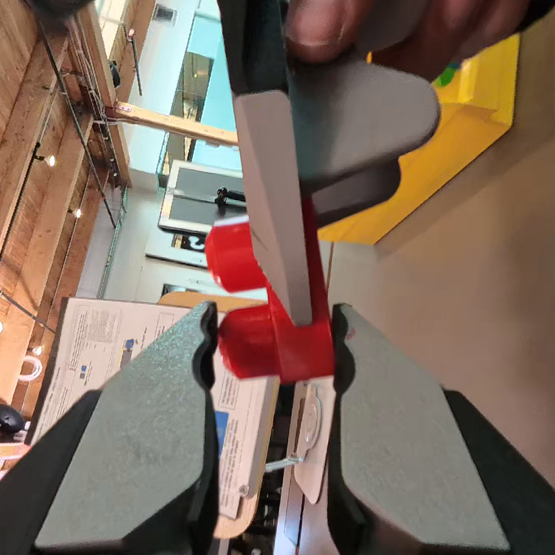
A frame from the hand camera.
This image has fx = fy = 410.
- the spot at pixel (304, 67) depth (m): 0.133
- depth reading for the spot at pixel (263, 325) (m): 0.133
- the spot at pixel (435, 500) camera depth (m): 0.064
- the spot at pixel (456, 387) depth estimate (m): 0.321
- line length the spot at pixel (263, 325) to the spot at pixel (24, 155) (m): 5.401
- real distance the spot at pixel (304, 168) to the spot at pixel (435, 500) (m): 0.093
- further back: the spot at pixel (262, 440) or the spot at pixel (304, 168): spot at pixel (262, 440)
- viewer distance to the spot at pixel (24, 155) (m): 4.641
